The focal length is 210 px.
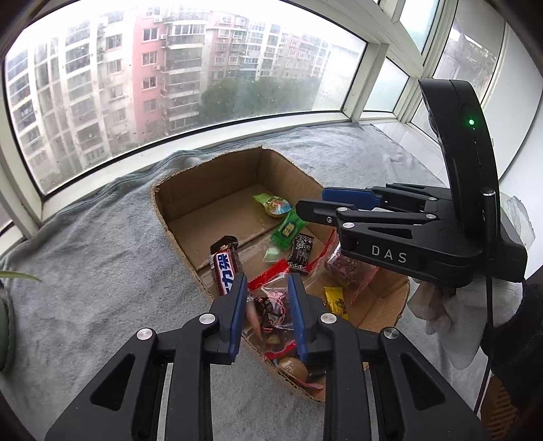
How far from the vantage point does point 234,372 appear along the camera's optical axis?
158 millimetres

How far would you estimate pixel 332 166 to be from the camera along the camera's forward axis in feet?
1.32

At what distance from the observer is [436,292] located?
9.1cm

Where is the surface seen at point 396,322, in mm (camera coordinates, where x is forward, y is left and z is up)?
(148, -117, -88)

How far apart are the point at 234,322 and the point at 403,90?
1404mm

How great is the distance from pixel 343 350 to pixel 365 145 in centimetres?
59.9

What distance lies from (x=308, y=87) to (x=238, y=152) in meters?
0.36

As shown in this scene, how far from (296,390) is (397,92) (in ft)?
4.39

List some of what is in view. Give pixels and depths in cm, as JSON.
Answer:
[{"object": "chocolate bar", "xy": [226, 268], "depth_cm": 18.9}, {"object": "pink wrapper", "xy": [253, 315], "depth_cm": 17.2}]

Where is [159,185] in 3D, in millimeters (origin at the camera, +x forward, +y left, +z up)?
(199, 116, 43)

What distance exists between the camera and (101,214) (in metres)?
0.23

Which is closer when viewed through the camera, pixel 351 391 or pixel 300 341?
pixel 351 391

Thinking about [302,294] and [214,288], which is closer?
[302,294]

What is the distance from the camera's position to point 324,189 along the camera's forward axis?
0.648 feet

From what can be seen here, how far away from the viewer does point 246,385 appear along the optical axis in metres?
0.15

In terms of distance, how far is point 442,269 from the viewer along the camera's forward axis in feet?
0.23

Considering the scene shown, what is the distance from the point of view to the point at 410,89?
0.82m

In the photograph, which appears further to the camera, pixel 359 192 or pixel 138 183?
pixel 138 183
